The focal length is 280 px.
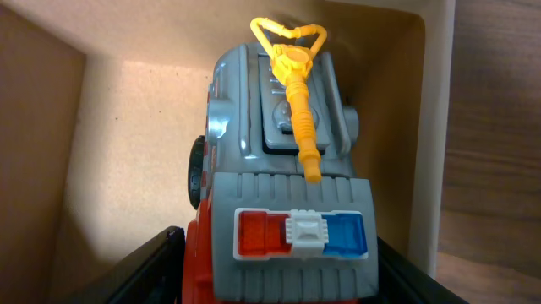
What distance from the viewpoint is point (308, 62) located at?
0.078 metres

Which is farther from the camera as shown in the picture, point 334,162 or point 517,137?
point 517,137

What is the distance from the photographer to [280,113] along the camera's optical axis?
7.2 cm

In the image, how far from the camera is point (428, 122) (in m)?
0.087

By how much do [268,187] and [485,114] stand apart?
0.623 ft

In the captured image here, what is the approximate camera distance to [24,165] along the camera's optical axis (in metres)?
0.142

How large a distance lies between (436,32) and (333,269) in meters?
0.081

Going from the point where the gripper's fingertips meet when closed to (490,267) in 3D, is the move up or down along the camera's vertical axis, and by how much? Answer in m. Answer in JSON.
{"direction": "down", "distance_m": 0.040}

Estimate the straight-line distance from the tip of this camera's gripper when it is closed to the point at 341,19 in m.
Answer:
0.090

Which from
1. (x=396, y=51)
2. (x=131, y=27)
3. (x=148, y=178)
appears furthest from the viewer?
(x=148, y=178)

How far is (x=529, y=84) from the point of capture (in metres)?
0.182

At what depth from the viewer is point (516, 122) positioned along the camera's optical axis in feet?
0.593

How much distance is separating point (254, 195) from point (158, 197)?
0.132 metres

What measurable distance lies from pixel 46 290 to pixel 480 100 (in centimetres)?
30.4

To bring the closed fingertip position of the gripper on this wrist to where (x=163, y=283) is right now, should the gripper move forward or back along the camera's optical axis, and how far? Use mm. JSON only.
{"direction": "back", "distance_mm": 21}

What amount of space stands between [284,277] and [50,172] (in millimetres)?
166

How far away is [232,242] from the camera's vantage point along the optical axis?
0.060 metres

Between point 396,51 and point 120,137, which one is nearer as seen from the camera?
point 396,51

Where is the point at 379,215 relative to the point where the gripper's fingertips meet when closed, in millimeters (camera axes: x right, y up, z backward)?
(45, 9, -16)

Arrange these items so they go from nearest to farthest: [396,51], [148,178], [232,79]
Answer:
[232,79] → [396,51] → [148,178]

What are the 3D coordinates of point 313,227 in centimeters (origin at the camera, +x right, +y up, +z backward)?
(1.0, -1.7, -6.1)

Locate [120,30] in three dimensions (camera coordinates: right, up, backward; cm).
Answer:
(-7.5, 6.1, -13.8)

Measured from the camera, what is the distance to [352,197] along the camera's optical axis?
0.219 ft

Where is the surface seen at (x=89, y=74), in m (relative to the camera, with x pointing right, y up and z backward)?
(-0.116, 0.050, -0.177)

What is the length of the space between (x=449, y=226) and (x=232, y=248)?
174mm

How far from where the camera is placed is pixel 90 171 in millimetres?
175
